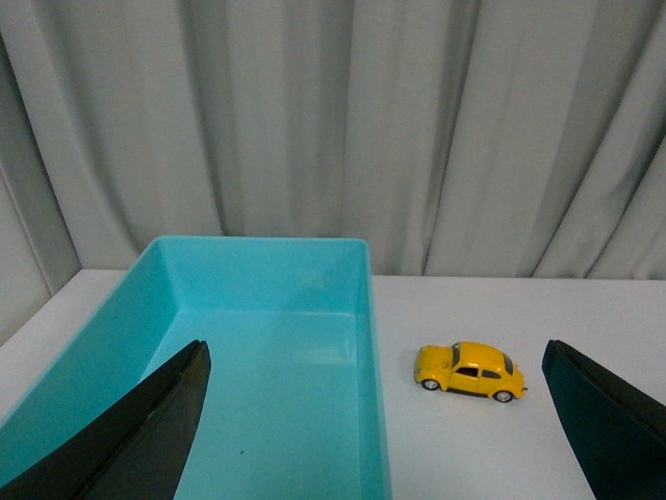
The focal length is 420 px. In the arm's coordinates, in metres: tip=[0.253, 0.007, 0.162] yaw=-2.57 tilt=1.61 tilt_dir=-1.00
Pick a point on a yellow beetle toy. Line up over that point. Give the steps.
Yellow beetle toy: pixel (471, 370)
Going straight down, the gripper lands: below the picture
Offset right in the picture: about 0.128 m
Offset up in the picture: about 0.220 m
Picture right, in the arm's axes = (cos(yaw), sin(yaw)) = (cos(-2.57), sin(-2.57)) = (-0.841, -0.541)
Picture up, in the arm's axes = (-sin(yaw), cos(yaw)) = (0.541, -0.841)
Move = offset right * picture right + offset up * picture up = 0.128 * (-0.841, -0.541) + 0.220 * (0.541, -0.841) = (0.011, -0.254) m
New position = tip + move = (0.253, 0.007) + (0.011, -0.254) = (0.264, -0.247) m
Length of the move = sqrt(0.011^2 + (-0.254)^2) = 0.254 m
Lined up to begin with (within 0.02 m)? 0.254 >= 0.02, so no
